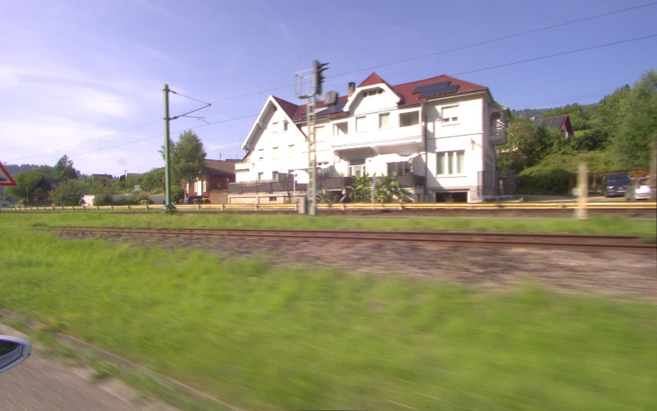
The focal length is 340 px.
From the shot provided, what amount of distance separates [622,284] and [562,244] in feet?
8.80

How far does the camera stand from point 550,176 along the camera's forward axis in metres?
37.0

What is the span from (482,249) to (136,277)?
679cm

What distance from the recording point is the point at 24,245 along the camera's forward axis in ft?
39.9

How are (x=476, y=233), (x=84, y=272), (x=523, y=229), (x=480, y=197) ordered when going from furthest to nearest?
(x=480, y=197)
(x=523, y=229)
(x=476, y=233)
(x=84, y=272)

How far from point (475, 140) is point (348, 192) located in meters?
10.9

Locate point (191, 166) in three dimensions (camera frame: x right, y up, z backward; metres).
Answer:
(-20.66, 6.51, -50.36)

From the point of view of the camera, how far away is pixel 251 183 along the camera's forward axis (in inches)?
1419

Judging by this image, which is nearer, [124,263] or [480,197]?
[124,263]

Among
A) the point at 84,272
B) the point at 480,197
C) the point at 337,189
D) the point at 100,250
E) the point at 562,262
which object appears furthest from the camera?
the point at 337,189

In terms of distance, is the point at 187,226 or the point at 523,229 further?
the point at 187,226

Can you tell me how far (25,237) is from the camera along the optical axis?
13428 millimetres

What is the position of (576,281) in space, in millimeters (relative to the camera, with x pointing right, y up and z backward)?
(3374, -906, -4583)

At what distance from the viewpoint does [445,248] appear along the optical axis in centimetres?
627

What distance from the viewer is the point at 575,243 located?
673 centimetres

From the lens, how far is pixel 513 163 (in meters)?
40.0

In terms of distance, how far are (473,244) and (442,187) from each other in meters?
22.9

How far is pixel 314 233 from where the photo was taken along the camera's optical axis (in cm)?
981

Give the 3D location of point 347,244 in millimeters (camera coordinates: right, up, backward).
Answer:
(400, -677, -7365)

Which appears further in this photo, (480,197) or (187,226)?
(480,197)

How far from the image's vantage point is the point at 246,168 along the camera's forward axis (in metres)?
41.4

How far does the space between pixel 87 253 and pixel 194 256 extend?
13.6ft

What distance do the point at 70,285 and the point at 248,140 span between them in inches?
1417
